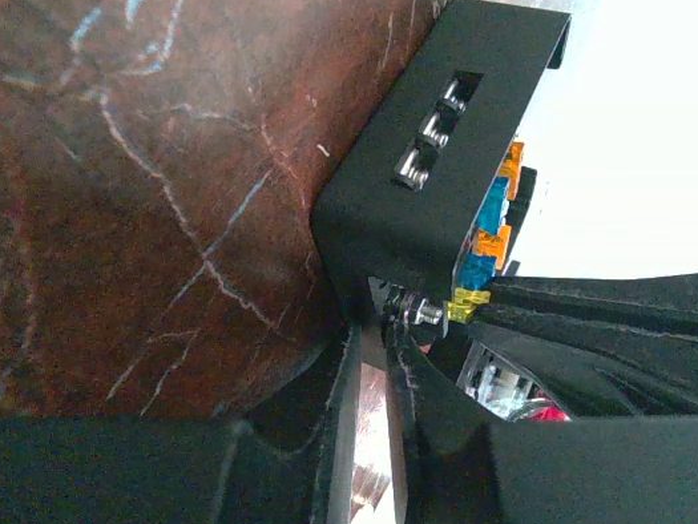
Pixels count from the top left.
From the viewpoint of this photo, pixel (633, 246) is 27.9 in away.
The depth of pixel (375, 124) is 4.6 in.
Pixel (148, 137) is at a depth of 2.6 in.
